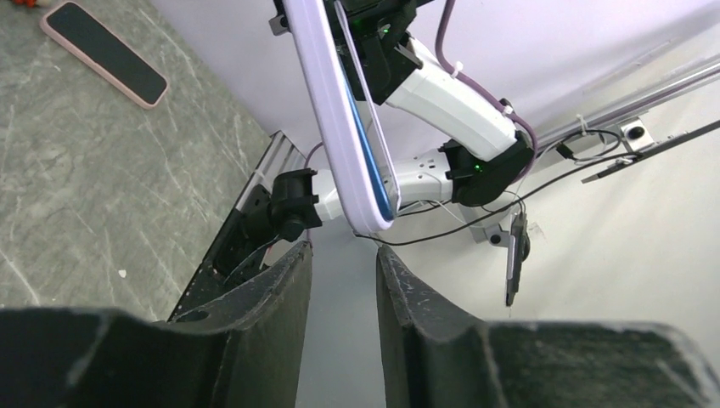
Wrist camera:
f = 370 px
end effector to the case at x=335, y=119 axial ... 30mm
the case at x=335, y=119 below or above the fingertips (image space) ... above
